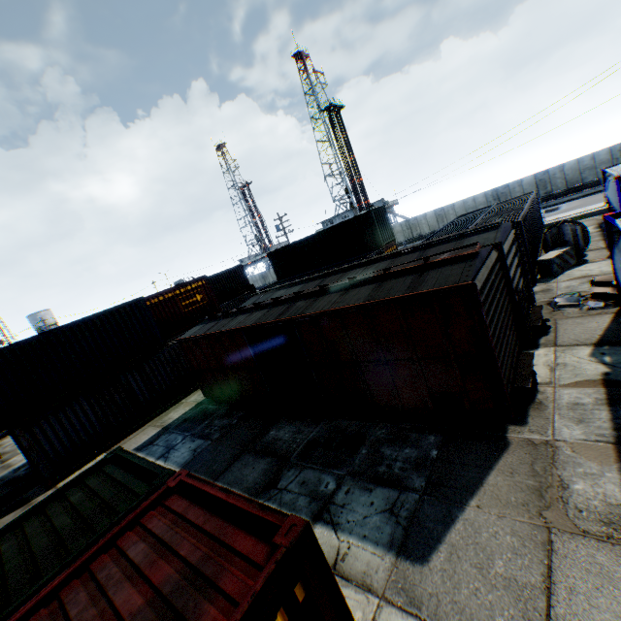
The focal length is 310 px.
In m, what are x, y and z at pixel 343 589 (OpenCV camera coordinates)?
(0.53, 4.58, 5.10)

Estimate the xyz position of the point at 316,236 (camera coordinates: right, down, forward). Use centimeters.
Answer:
(55, -647, 2705)

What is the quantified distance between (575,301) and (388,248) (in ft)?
48.6

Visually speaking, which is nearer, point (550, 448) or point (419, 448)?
point (550, 448)

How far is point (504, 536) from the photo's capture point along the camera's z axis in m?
4.95

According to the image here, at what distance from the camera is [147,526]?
3852 millimetres

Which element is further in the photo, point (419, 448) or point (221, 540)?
point (419, 448)

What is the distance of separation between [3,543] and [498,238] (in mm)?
12149

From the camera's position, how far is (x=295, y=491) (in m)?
7.55

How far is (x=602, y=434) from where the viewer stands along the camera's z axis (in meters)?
5.97

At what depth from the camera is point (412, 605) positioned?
4.54 m

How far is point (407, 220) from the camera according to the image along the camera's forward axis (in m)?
44.2

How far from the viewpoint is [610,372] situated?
24.2 ft

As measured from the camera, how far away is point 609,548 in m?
4.32

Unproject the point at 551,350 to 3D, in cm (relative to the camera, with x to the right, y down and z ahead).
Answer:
(699, 117, 900)

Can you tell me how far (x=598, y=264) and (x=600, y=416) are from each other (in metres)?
10.6

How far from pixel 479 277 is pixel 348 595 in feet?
20.7

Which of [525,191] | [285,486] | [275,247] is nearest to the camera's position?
[285,486]

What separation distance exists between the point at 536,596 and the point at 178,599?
4577 mm

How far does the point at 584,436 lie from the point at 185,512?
725 cm

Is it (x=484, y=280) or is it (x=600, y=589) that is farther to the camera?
(x=484, y=280)

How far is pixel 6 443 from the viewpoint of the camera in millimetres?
22766

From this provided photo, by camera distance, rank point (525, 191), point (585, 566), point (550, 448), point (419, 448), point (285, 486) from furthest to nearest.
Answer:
point (525, 191) → point (285, 486) → point (419, 448) → point (550, 448) → point (585, 566)
